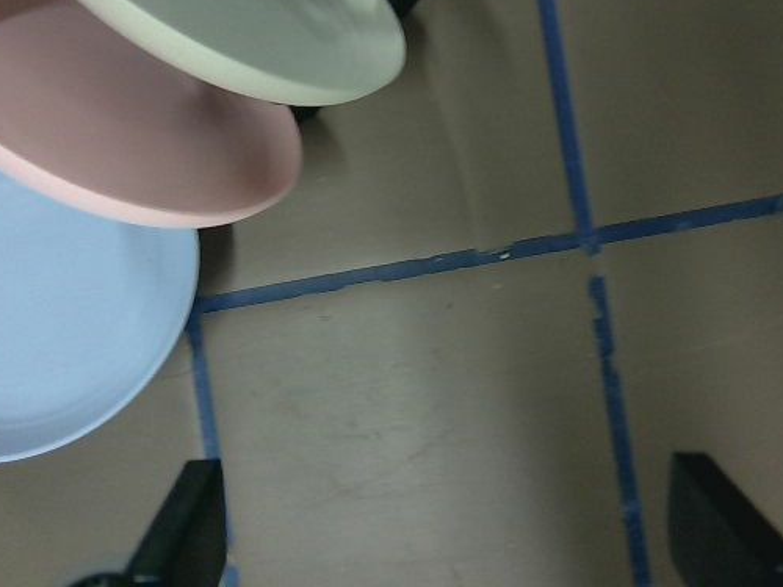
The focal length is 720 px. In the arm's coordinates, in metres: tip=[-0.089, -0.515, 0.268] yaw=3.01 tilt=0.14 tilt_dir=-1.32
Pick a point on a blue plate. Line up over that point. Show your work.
Blue plate: pixel (10, 306)
Where the gripper would land: (429, 321)
Error right in the image ≈ -0.251 m
Error up in the image ≈ 0.013 m
Image right, in the arm's axes = (cos(yaw), sin(yaw)) = (cos(3.01), sin(3.01)) = (-0.991, 0.131)
Image up, in the arm's axes = (-sin(yaw), cos(yaw)) = (-0.131, -0.991)
Move = error right × image right + error up × image up = -0.251 × (-0.991, 0.131) + 0.013 × (-0.131, -0.991) = (0.247, -0.046) m
Target = tip + move = (-0.089, -0.515) + (0.247, -0.046) = (0.158, -0.561) m
Distance to move = √(0.247² + (-0.046)²) = 0.251 m
Already lined up (within 0.02 m)? 0.251 ≥ 0.02, so no
